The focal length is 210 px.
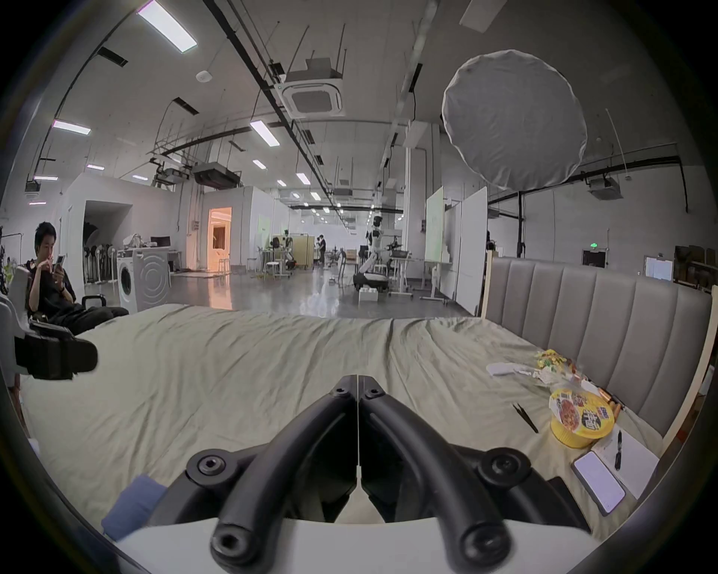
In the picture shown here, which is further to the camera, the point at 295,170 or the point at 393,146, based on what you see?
the point at 295,170

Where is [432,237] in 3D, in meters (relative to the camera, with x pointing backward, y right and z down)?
(-4.045, 1.474, -1.014)

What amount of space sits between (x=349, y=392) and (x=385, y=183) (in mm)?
7978

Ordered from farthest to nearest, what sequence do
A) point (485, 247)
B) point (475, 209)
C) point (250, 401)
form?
point (475, 209) > point (485, 247) > point (250, 401)

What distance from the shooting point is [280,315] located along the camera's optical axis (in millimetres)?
999

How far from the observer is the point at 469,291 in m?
2.80

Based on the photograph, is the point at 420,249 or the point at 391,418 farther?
the point at 420,249

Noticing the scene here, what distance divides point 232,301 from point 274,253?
10.329 feet

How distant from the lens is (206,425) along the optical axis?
0.908ft

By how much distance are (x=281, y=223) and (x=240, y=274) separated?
2484 mm

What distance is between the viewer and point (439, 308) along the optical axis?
3245 millimetres

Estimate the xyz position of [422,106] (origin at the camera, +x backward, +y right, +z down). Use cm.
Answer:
(-410.7, 167.9, -479.9)

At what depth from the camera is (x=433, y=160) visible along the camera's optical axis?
5.45 meters

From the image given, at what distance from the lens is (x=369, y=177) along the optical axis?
7.45m

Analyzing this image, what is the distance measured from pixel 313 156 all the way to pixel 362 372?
8.09 m

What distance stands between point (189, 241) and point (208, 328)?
7418 mm

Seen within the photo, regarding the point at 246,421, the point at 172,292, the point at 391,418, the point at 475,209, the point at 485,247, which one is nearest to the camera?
the point at 391,418

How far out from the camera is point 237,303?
312.1 centimetres

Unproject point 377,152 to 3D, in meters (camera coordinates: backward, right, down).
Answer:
(-6.485, 0.637, -4.735)

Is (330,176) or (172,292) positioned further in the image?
(330,176)

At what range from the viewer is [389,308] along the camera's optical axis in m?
3.18

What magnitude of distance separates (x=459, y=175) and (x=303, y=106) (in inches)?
236.17

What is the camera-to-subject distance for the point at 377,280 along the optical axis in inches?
161.81
